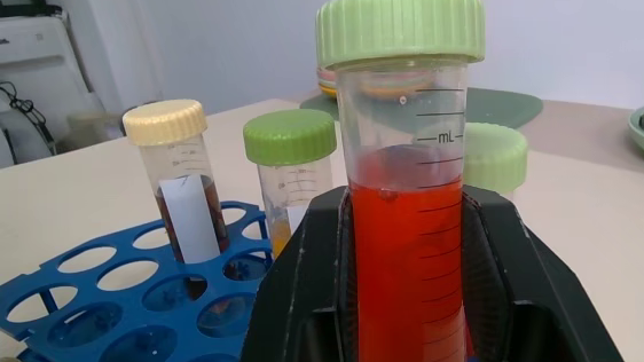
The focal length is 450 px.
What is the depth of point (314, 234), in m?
0.079
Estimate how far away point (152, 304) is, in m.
0.198
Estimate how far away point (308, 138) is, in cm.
15.7
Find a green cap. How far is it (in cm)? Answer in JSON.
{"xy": [406, 20], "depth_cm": 7.3}
